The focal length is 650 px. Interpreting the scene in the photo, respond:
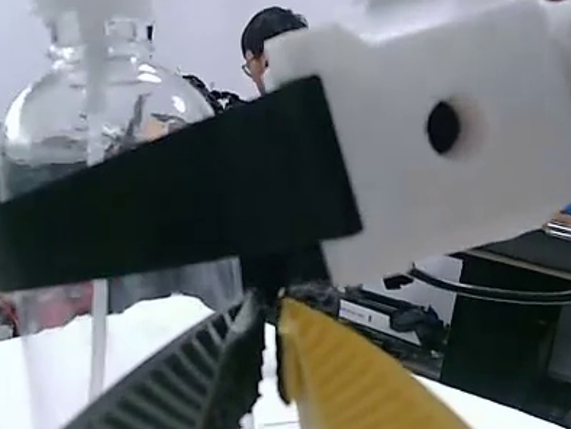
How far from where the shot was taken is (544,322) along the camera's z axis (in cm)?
162.7

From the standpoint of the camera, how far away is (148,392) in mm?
99

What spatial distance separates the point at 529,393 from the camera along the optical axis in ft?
5.476

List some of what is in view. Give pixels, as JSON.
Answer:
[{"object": "held bottle", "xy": [86, 135]}]

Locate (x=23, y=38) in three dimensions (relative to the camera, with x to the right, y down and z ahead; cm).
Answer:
(-92.2, -62.2, 232.1)

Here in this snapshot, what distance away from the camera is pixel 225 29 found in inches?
103.52

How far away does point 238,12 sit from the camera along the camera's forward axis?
8.566 feet

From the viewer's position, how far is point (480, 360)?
1.706 m

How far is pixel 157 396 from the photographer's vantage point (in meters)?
0.098

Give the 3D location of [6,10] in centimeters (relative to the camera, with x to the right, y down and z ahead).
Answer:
(-95.8, -70.1, 226.0)

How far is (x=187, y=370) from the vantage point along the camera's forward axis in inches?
4.08
